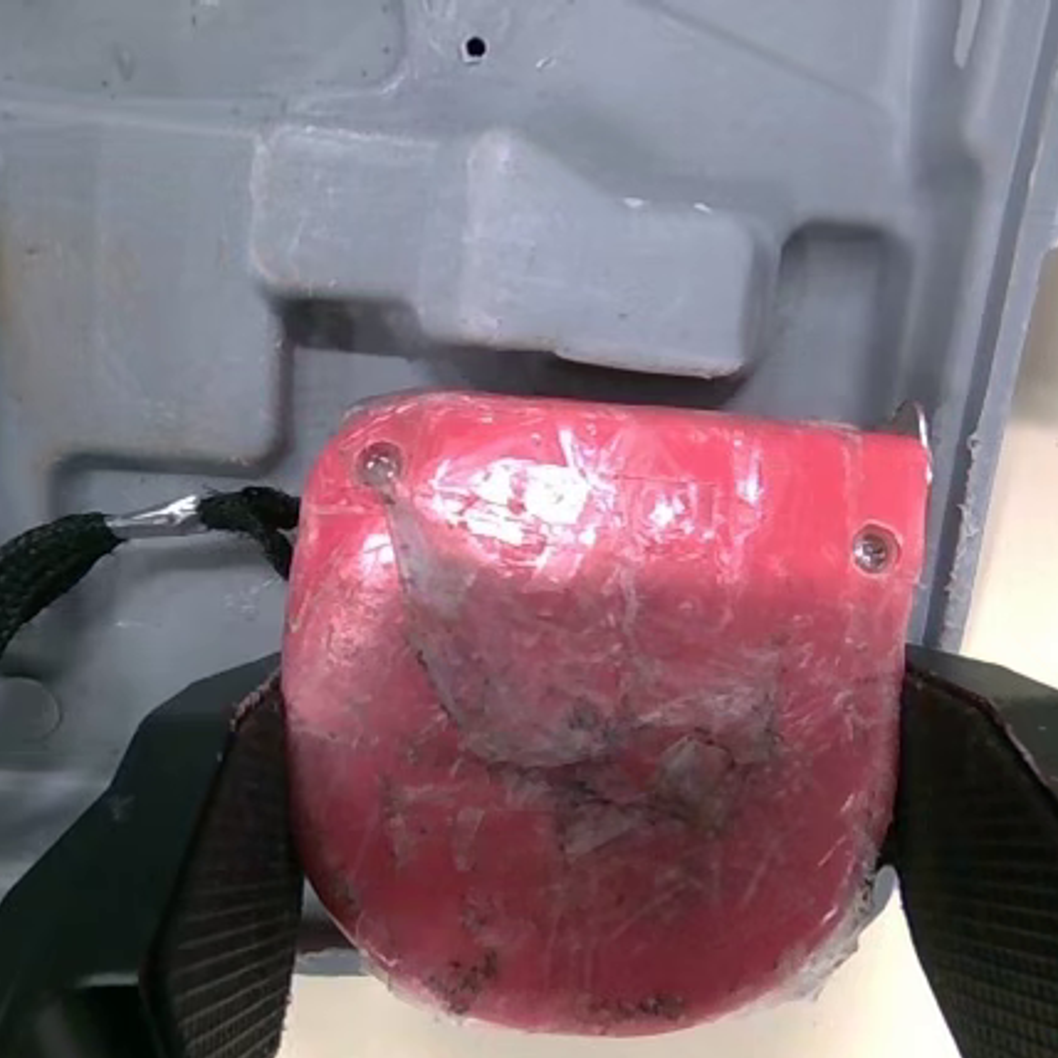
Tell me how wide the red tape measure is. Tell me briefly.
roughly 54 mm
